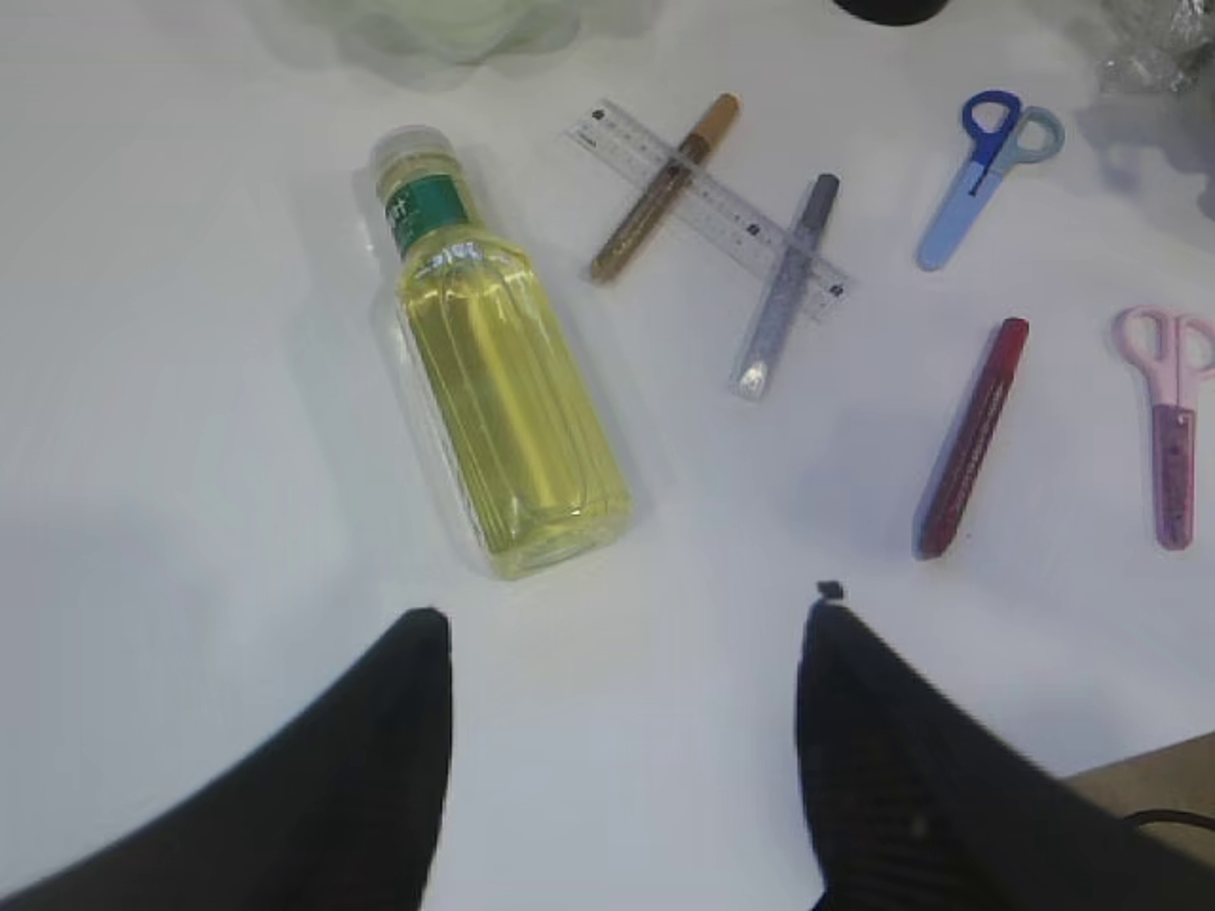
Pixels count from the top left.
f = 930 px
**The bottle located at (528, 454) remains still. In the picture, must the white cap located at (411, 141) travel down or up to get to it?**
Down.

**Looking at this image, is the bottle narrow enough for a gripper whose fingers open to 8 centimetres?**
Yes.

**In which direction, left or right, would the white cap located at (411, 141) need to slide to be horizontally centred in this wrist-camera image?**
Right.

